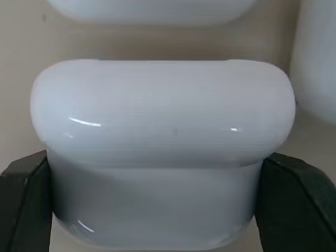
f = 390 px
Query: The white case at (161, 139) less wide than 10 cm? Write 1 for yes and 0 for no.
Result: 1
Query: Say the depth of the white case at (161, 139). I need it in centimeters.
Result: That's 7.4 cm.
